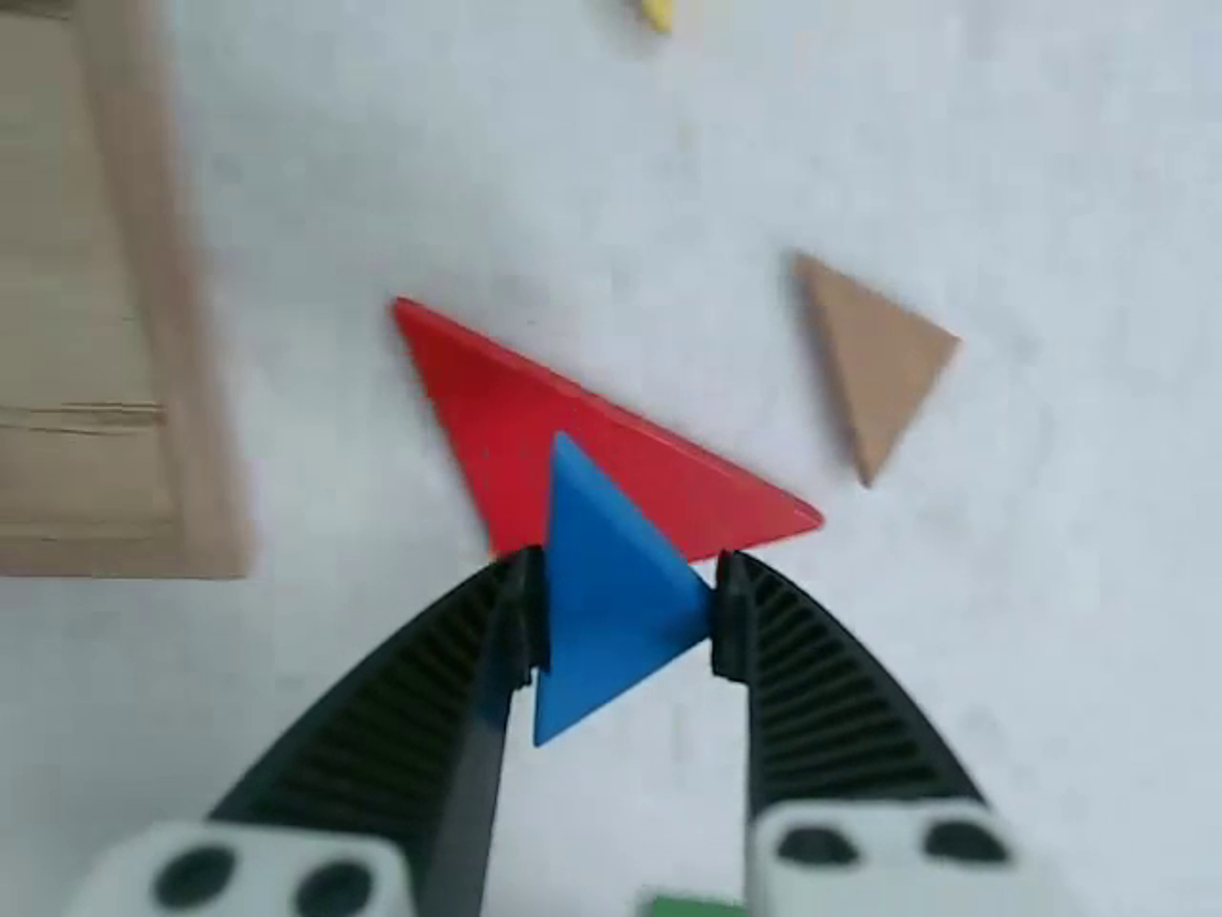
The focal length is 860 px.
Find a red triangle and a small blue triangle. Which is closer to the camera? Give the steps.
Red triangle: pixel (499, 430), depth: about 16.8 cm
Small blue triangle: pixel (594, 610), depth: about 12.5 cm
Comparison: 12.5 < 16.8
Closer: small blue triangle
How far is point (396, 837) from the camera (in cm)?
7.8
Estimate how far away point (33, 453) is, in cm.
18.3
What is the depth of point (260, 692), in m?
0.20
